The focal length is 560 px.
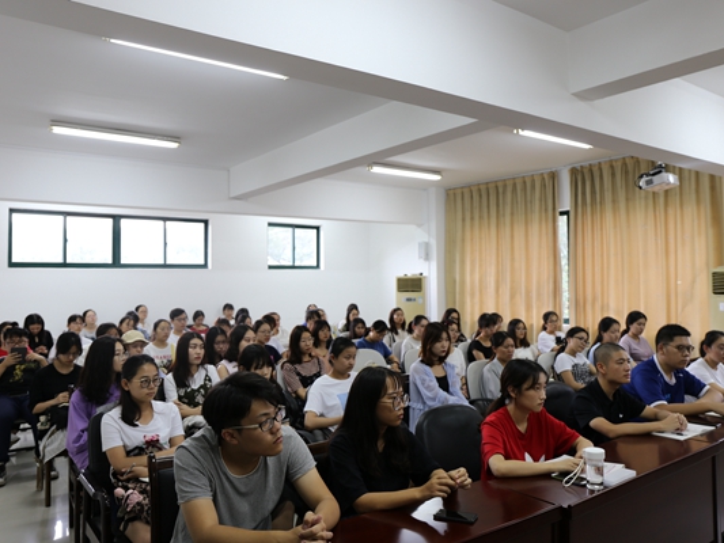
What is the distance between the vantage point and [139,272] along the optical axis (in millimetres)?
8998

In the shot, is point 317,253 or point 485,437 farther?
point 317,253

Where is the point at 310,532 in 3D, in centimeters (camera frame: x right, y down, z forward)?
(-15, 75, 160)

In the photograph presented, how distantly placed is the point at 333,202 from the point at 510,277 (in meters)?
2.92

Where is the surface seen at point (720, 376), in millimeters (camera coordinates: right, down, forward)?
(2535, 744, 3851)

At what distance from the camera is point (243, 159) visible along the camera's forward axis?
6.94m

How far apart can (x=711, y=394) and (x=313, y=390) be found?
252cm

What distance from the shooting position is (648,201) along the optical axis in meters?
6.84

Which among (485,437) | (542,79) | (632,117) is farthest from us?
(632,117)

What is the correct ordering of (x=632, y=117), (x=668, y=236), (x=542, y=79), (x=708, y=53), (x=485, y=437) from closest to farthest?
1. (x=485, y=437)
2. (x=708, y=53)
3. (x=542, y=79)
4. (x=632, y=117)
5. (x=668, y=236)

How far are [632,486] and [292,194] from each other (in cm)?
657

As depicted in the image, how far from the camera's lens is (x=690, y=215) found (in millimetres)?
6437

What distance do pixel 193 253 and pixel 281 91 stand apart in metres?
5.71

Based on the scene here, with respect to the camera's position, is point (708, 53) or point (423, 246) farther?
point (423, 246)

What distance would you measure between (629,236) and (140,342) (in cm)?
587

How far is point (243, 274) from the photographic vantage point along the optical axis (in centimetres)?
993

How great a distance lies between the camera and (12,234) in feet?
27.2

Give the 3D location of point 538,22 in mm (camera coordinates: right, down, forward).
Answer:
(1092, -1541, 3405)

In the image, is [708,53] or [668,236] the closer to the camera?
[708,53]

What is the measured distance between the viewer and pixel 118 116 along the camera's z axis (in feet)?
17.1

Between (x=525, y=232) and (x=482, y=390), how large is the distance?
4.19 metres

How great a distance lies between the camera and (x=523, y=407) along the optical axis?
96.5 inches

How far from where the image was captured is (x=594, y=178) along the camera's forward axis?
7.37 m
